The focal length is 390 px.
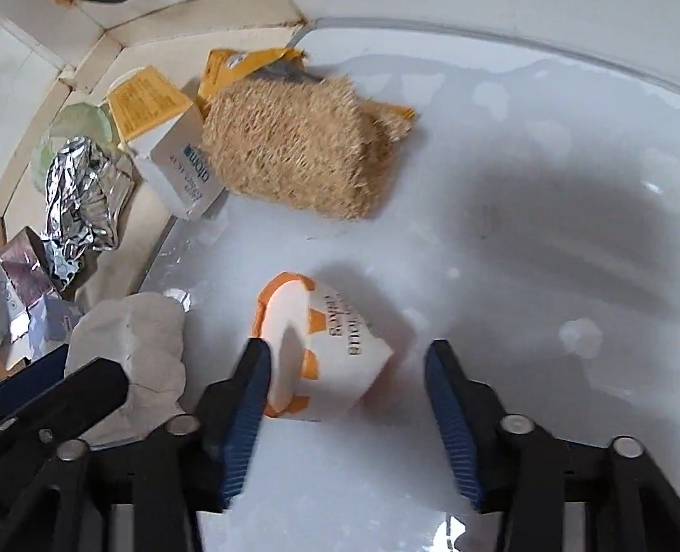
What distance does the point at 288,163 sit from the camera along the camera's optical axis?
0.468ft

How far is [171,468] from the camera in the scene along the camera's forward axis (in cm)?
6.5

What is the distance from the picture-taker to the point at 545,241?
129 millimetres

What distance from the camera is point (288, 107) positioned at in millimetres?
138

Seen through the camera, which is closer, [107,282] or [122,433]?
[122,433]

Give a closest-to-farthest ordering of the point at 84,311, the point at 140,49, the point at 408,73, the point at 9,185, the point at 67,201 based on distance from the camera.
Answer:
the point at 408,73 < the point at 67,201 < the point at 84,311 < the point at 140,49 < the point at 9,185

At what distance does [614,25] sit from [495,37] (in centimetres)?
6.8

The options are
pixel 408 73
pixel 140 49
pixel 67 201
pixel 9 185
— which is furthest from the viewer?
pixel 9 185

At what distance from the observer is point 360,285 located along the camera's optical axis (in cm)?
15.8

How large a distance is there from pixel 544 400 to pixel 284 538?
11.6 centimetres

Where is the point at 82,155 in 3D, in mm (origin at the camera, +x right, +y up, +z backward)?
(-170, 76, -208)

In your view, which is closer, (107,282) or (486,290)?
(486,290)

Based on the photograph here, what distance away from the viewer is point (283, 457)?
5.84 inches

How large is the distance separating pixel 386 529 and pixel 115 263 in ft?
0.762

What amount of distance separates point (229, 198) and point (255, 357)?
0.415 ft

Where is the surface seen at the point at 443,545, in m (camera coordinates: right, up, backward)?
(0.036, -0.096, -0.111)

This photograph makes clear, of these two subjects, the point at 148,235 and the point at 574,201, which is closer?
the point at 574,201

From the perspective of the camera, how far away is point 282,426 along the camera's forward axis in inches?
6.02

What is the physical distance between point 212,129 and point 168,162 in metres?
0.032

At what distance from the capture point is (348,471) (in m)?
0.136

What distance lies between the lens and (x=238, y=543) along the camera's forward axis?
143 mm

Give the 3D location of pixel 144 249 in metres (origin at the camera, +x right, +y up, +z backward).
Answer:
(-0.126, 0.015, -0.230)
